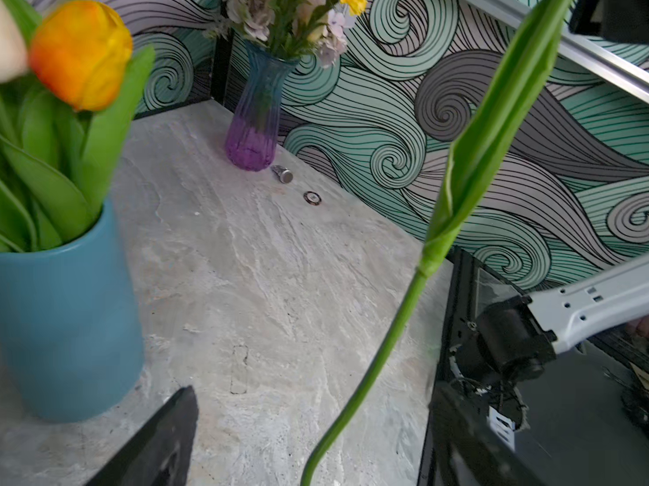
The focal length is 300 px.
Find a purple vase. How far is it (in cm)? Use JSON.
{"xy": [254, 138], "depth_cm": 60.1}
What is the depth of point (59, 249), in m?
0.17
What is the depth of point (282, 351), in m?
0.41
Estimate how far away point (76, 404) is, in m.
0.27
